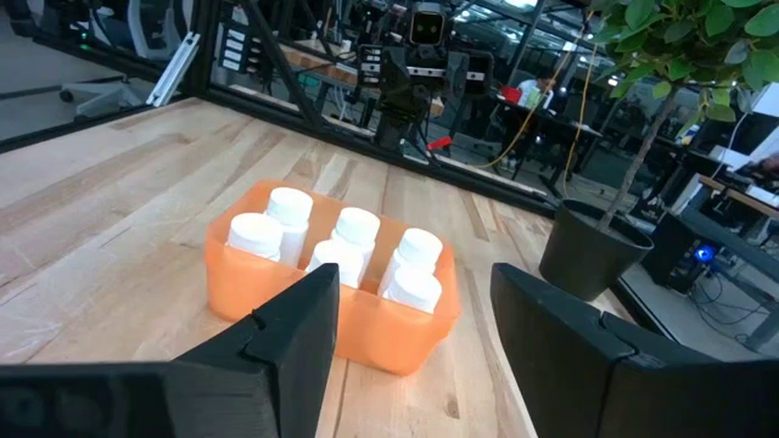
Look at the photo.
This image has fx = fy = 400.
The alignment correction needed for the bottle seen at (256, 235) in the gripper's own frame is 9.7 cm left and 4.6 cm down.
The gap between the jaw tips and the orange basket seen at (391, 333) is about 17.3 cm.
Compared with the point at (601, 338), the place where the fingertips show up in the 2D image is higher.
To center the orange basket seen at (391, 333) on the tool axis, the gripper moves 0.8 cm left and 11.3 cm down.
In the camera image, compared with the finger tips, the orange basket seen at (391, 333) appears lower.
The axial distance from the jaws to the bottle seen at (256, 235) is 14.4 cm.
